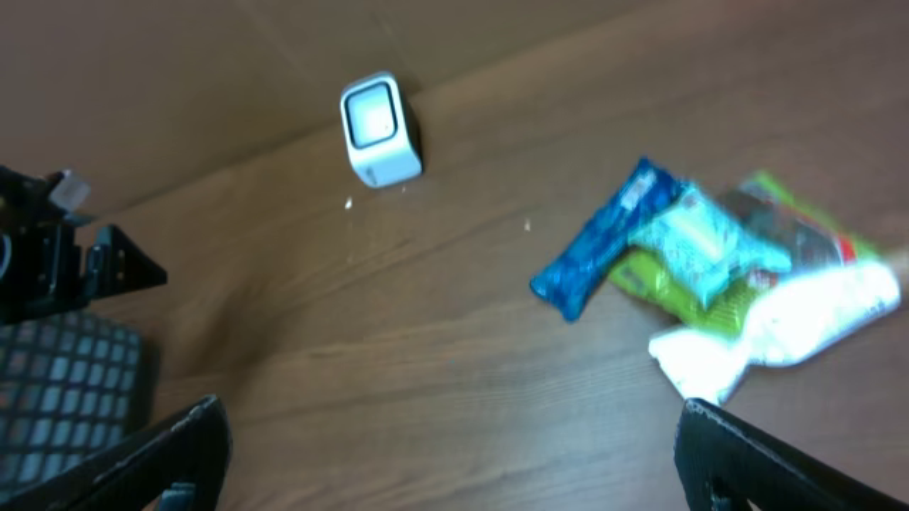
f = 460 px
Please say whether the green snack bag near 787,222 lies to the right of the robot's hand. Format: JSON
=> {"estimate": true}
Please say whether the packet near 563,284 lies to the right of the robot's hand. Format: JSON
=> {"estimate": true}
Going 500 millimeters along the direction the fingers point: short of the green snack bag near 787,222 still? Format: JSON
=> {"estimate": false}
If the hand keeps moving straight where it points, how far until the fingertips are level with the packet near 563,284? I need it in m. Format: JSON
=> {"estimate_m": 0.348}
